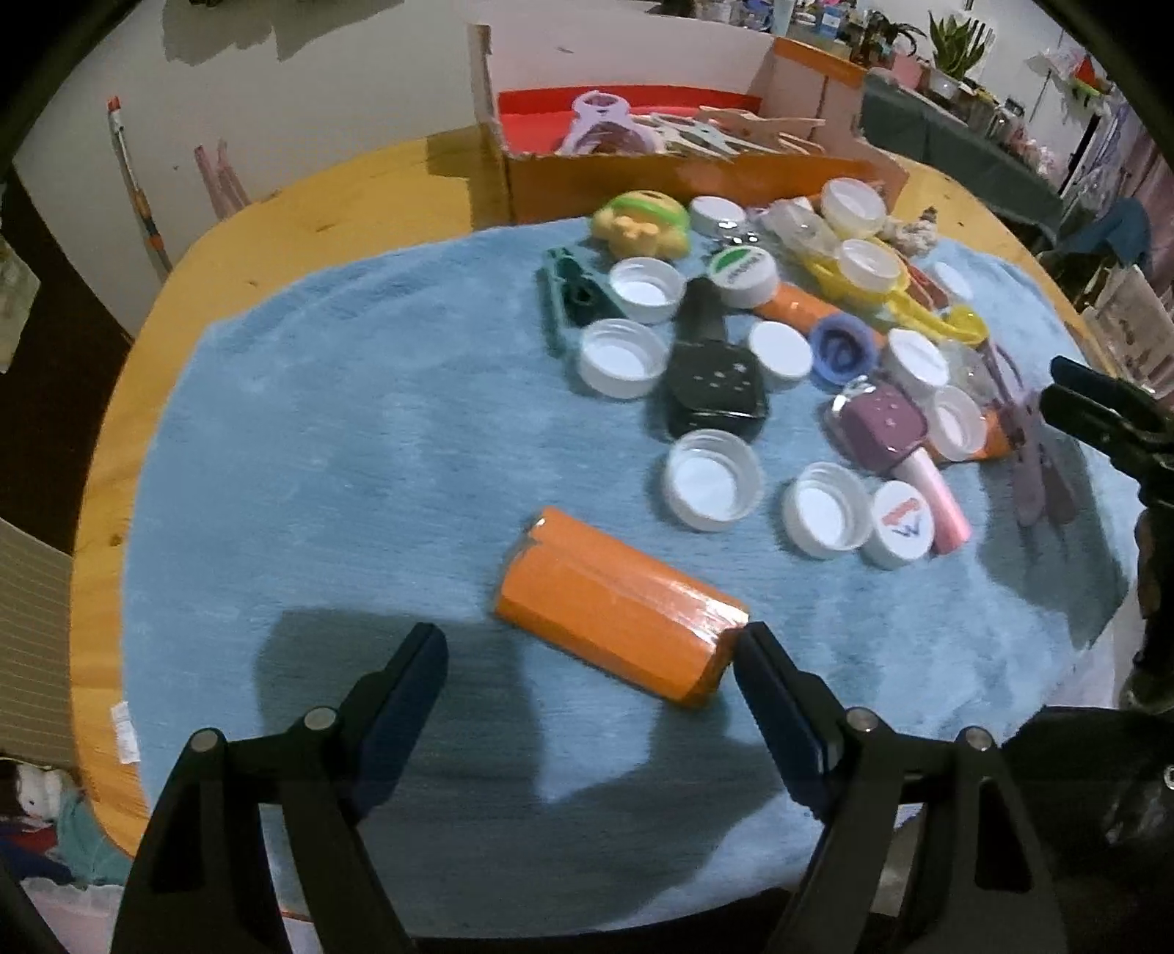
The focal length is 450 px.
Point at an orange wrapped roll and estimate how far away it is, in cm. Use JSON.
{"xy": [617, 613], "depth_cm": 12.0}
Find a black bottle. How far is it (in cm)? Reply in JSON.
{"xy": [709, 382], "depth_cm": 14.2}
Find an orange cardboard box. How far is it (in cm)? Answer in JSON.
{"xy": [683, 180], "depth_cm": 18.7}
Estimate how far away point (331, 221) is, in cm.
23.2
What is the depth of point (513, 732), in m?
0.120
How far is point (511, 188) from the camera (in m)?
0.181
